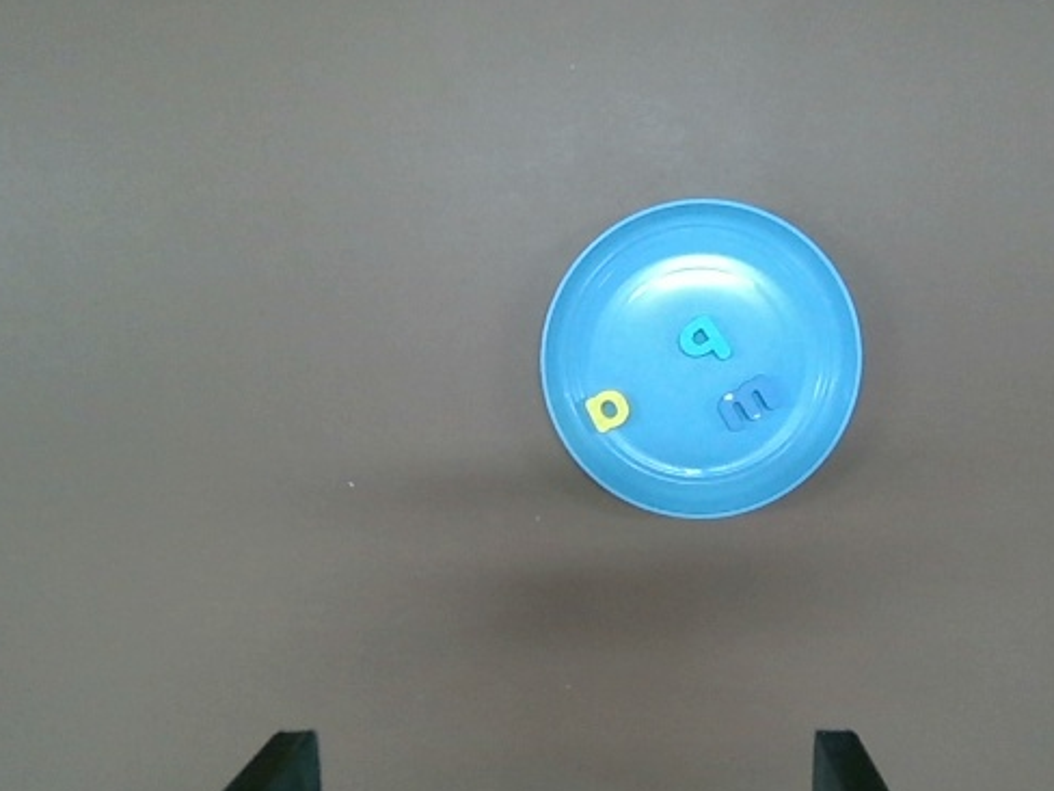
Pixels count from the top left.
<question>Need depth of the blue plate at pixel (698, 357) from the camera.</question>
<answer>It's 21.1 inches away.</answer>
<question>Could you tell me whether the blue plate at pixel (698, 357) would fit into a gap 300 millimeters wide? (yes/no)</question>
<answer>Yes</answer>
